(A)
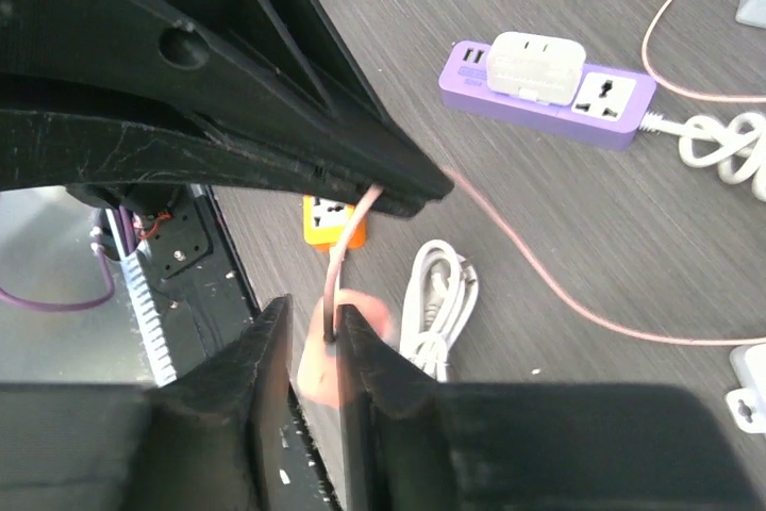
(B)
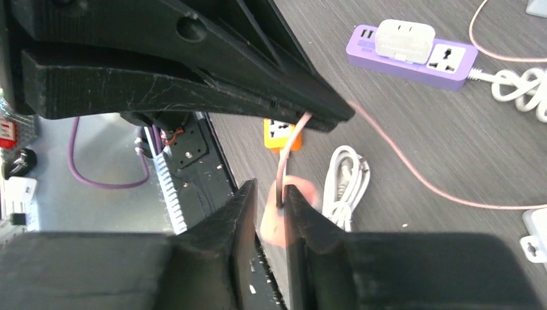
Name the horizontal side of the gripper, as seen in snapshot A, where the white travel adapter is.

right

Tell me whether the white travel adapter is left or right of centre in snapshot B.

right

